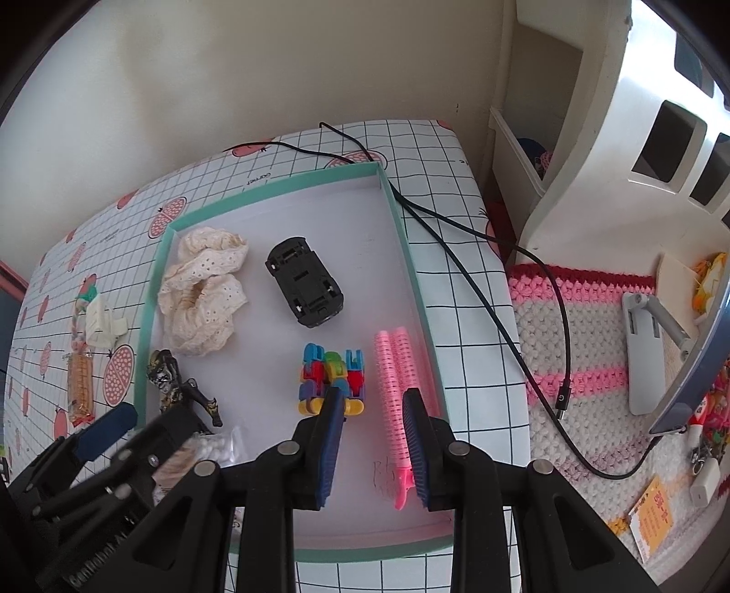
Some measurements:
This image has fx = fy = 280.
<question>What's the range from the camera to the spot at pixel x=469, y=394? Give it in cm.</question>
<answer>17.2 cm</answer>
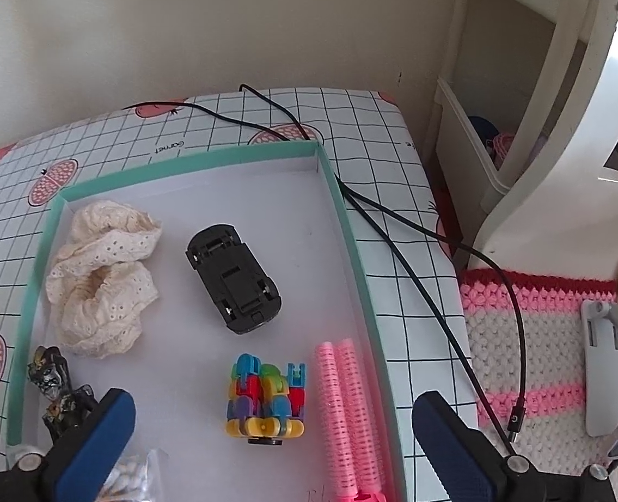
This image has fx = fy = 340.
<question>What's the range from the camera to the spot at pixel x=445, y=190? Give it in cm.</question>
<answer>45.9 cm</answer>
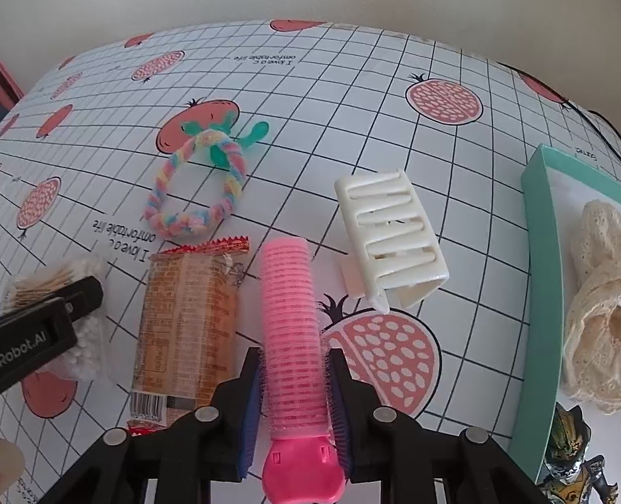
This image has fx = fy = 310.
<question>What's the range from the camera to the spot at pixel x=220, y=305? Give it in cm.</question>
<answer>13.0 cm</answer>
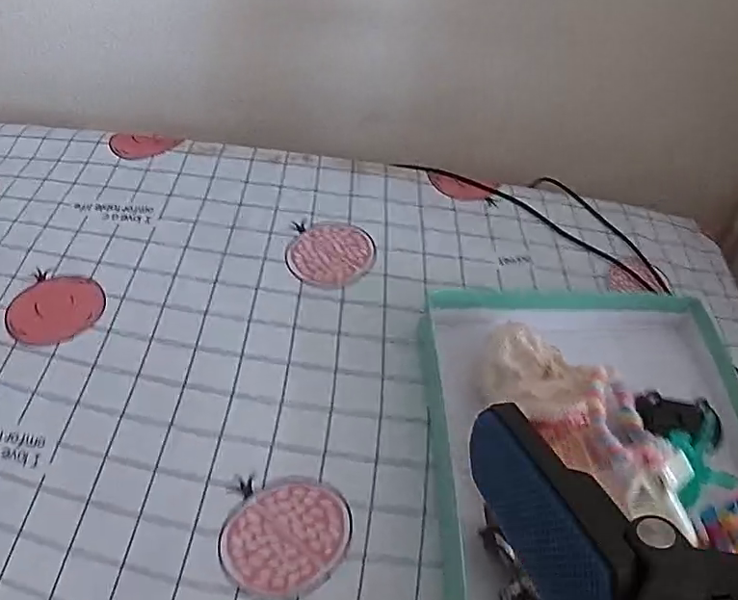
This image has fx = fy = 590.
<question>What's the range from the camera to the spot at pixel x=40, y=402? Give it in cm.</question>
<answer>30.8 cm</answer>
